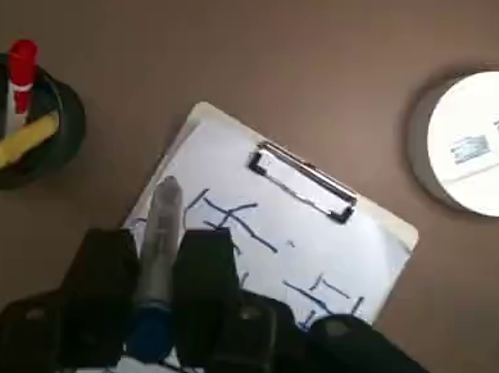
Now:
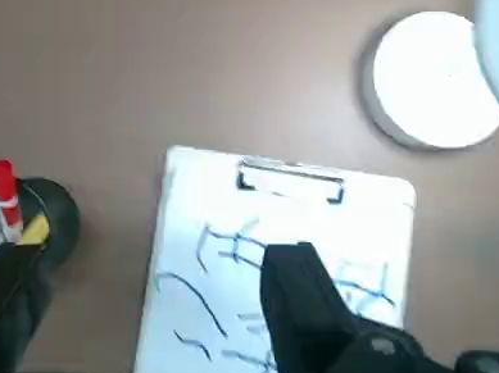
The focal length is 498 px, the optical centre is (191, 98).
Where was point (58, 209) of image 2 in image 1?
[70, 116]
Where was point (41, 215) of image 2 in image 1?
[54, 115]
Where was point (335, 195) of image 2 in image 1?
[340, 211]
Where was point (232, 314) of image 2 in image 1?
hidden
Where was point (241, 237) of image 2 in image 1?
[233, 215]
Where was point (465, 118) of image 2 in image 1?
out of view
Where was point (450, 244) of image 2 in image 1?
[430, 303]
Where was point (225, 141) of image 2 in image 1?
[254, 119]
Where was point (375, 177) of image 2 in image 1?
[385, 211]
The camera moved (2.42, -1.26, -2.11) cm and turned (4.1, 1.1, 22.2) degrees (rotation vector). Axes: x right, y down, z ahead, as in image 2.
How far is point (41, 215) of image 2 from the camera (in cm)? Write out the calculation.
In image 1: (54, 115)
Lens distortion: small
With the camera's turn undone = (54, 115) rotated by (-4.1, -1.1, -22.2) degrees = (66, 203)
Shift in x = 66 - 41 = 25 px
Pixels from centre = 66 - 191 = -125 px
Depth = (focal length * move right - pixels from centre * move ahead) / shift = (498 * 2.42 - (-125) * (-2.11)) / 25 = (1205.16 - 263.75) / 25 = 941.41 / 25 = 37.7 cm
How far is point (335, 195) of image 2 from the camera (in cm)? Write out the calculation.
In image 1: (340, 211)
Lens distortion: small
With the camera's turn undone = (340, 211) rotated by (-4.1, -1.1, -22.2) degrees = (371, 183)
Shift in x = 371 - 335 = 36 px
Pixels from centre = 371 - 191 = 180 px
Depth = (focal length * move right - pixels from centre * move ahead) / shift = (498 * 2.42 - 180 * (-2.11)) / 36 = (1205.16 - (-379.8)) / 36 = 1584.96 / 36 = 44.0 cm
